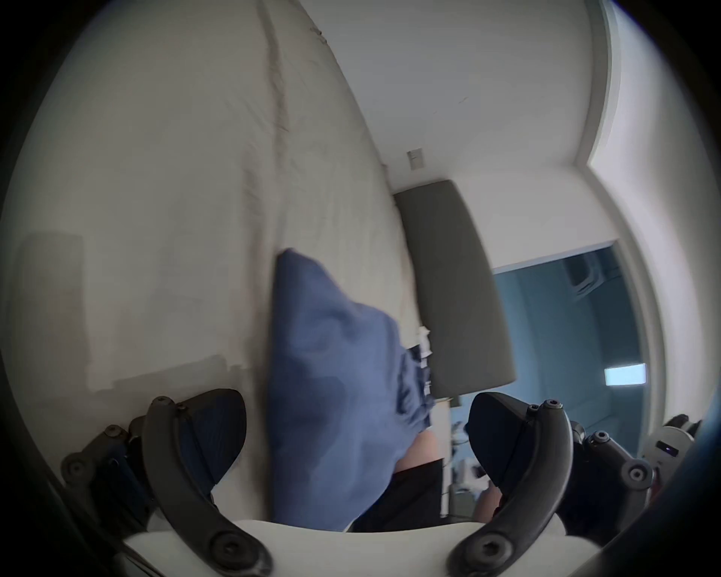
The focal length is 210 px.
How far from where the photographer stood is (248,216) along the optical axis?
0.384 ft

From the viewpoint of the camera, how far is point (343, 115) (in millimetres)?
458

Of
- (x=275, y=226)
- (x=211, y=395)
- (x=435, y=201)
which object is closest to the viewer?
(x=211, y=395)

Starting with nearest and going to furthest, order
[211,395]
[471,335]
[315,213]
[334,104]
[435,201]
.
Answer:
[211,395] → [315,213] → [334,104] → [471,335] → [435,201]

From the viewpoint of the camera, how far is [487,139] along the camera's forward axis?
110.7 centimetres

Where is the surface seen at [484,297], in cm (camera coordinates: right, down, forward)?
(69.3, 4.5, 107.5)

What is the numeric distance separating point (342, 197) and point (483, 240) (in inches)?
51.28

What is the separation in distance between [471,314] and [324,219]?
3.569 feet

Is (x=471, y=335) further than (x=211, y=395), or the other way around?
(x=471, y=335)

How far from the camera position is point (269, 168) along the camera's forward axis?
0.458ft

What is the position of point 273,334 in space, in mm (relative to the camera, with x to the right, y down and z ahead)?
(-53, 27, 121)

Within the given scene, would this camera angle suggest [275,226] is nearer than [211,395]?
No

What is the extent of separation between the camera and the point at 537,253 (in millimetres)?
1089

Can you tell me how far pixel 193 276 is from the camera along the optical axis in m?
0.076

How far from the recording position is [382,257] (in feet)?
1.623

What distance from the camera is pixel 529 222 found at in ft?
3.829

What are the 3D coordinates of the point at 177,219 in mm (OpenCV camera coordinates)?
(-83, -31, 70)

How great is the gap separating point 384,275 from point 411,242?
98.7cm

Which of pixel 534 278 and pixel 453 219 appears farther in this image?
pixel 534 278

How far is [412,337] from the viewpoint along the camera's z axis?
2.510ft

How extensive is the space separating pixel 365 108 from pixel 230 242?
1.357 m

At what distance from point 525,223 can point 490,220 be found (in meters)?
0.269

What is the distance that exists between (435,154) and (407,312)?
1.232 m
